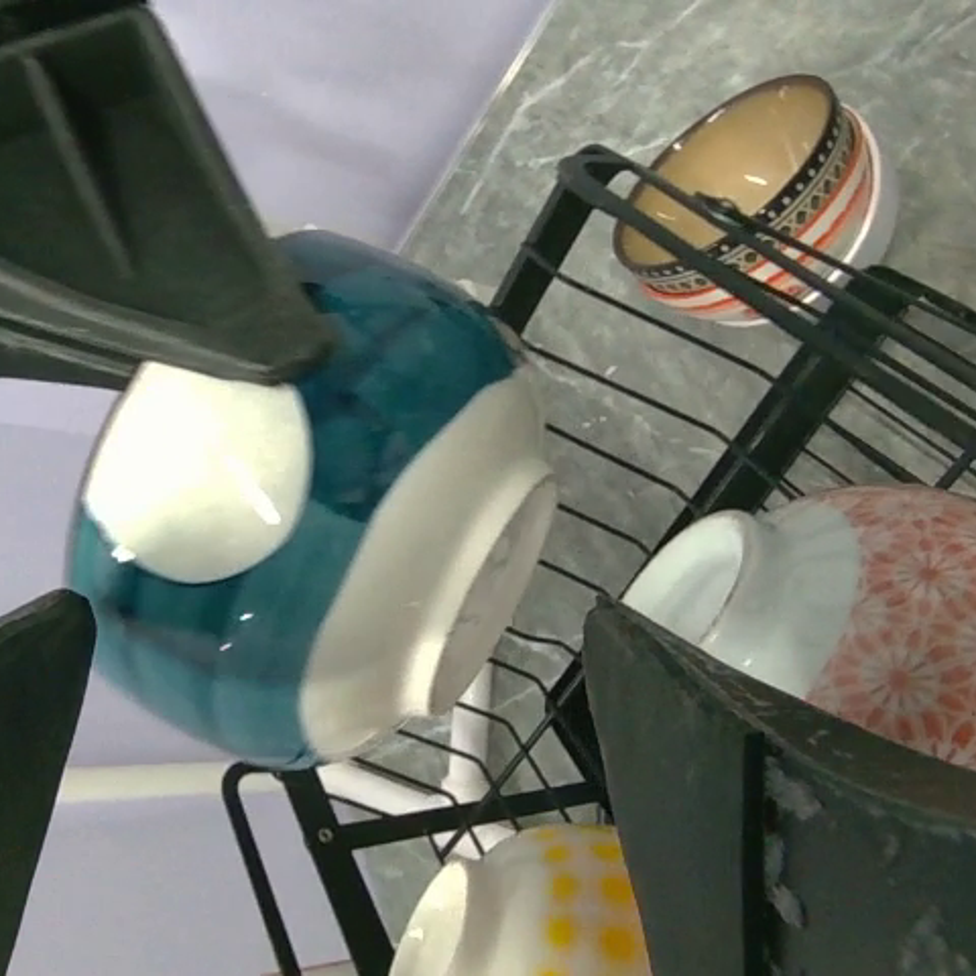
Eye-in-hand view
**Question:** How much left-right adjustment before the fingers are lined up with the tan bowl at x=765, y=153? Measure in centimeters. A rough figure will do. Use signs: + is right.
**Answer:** 19

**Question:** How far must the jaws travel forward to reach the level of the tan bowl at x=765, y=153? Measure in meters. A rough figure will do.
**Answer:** 0.30

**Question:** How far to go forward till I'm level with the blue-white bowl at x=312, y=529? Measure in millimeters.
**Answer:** 5

